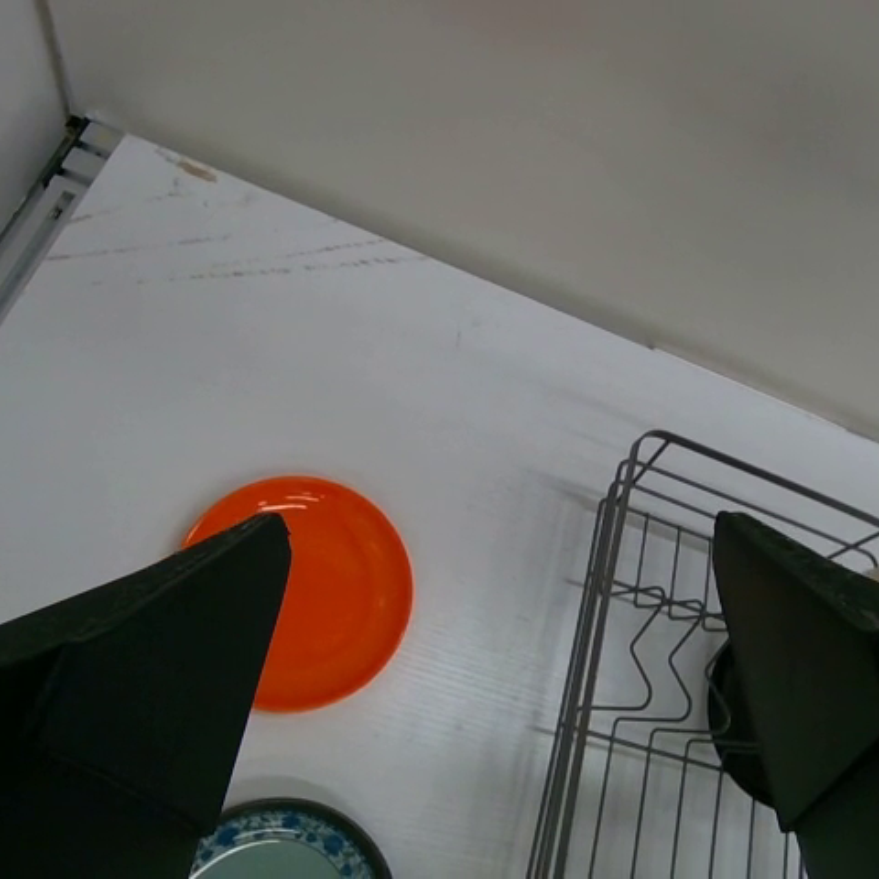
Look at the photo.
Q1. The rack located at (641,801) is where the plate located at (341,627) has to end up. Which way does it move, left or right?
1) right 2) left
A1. 1)

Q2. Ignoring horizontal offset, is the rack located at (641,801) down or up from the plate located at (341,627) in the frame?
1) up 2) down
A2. 2)

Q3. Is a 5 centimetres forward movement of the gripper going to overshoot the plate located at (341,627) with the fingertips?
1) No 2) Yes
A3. 1)

